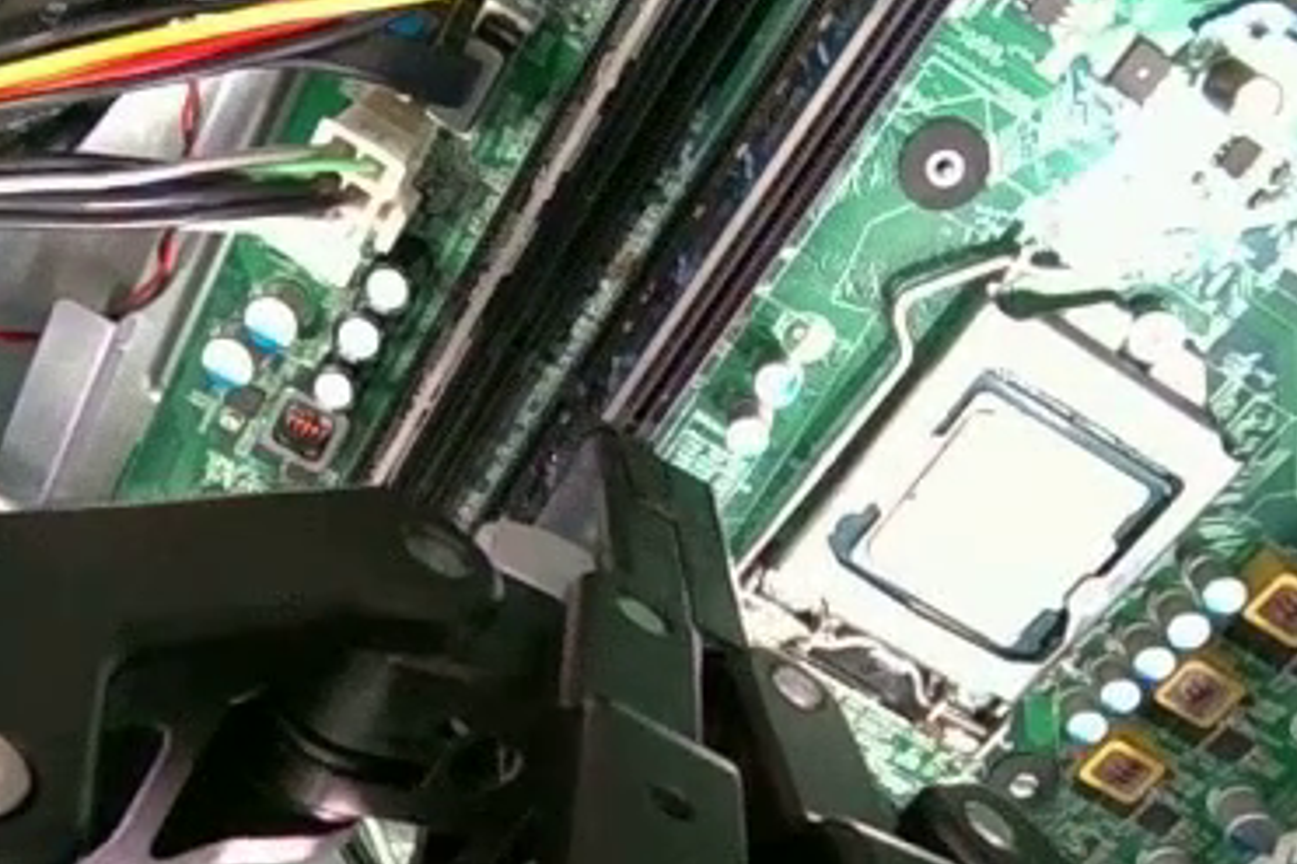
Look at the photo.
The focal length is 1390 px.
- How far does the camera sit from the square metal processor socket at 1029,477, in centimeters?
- 20.1 cm from the camera.
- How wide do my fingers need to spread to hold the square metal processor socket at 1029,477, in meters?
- 0.054 m wide.
